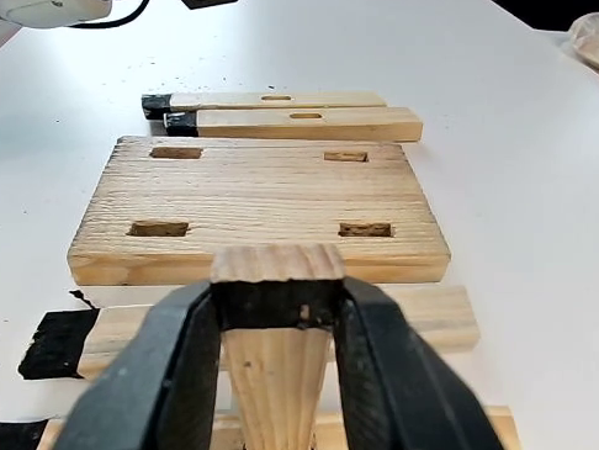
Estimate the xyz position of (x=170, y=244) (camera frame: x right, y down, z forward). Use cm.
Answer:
(-7.0, 1.1, 20.0)

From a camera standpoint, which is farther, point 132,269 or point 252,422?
point 132,269

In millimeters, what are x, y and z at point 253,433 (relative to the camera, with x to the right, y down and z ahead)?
(-15, 67, 114)

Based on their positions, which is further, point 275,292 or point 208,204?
point 208,204

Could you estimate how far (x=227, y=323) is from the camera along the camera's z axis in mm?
92

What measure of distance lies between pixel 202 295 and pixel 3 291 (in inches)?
7.87

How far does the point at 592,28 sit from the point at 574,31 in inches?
0.83

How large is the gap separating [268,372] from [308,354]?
0.01 m

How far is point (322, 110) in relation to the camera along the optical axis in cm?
34.7

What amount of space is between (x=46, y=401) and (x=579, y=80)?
0.63 metres

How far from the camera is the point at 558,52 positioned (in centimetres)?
56.1

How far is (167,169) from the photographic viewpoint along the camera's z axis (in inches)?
9.72

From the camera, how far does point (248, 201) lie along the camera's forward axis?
0.23 meters

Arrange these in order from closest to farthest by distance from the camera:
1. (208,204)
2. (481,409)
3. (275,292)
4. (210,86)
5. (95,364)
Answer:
(481,409) → (275,292) → (95,364) → (208,204) → (210,86)

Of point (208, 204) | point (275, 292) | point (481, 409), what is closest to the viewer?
point (481, 409)

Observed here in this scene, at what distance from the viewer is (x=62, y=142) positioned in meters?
0.32

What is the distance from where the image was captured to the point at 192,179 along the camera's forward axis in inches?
9.50

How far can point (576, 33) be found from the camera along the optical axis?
1.853 ft

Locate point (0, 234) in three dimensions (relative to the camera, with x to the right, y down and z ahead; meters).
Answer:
(-0.198, 0.007, 0.243)

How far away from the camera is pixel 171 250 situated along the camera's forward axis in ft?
0.65

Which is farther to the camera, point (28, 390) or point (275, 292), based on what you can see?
point (28, 390)

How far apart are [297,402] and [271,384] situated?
0.038ft

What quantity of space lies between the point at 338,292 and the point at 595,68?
0.62 metres
